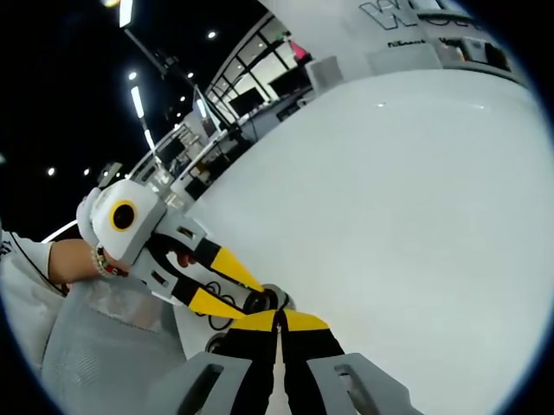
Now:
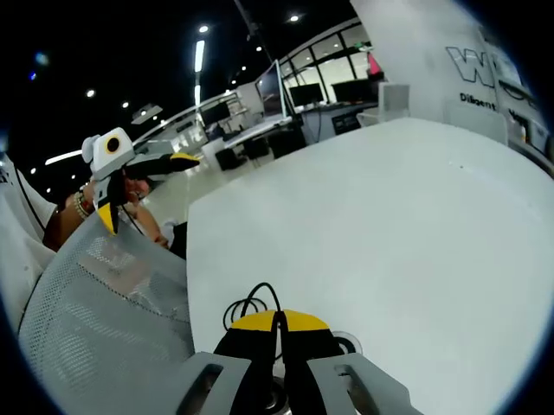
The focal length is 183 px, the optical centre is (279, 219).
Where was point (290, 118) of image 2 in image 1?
[225, 131]
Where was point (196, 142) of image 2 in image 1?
[165, 184]
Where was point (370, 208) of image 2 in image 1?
[294, 176]
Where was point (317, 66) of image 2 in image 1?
[249, 71]
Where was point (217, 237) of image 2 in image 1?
hidden
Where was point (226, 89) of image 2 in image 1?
[174, 124]
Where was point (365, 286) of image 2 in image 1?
[291, 239]
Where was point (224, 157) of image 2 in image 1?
[194, 189]
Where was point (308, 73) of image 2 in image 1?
[244, 81]
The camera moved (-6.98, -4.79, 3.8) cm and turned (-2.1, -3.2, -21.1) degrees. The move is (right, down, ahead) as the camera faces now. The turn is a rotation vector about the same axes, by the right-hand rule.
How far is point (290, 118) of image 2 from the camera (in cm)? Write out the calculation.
Same point in image 1: (225, 131)
Lens distortion: too large to triangulate
Depth by eye ~ 57.7 cm
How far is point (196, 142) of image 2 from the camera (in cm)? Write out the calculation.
Same point in image 1: (165, 184)
Lens distortion: too large to triangulate
Depth by eye ~ 446.8 cm
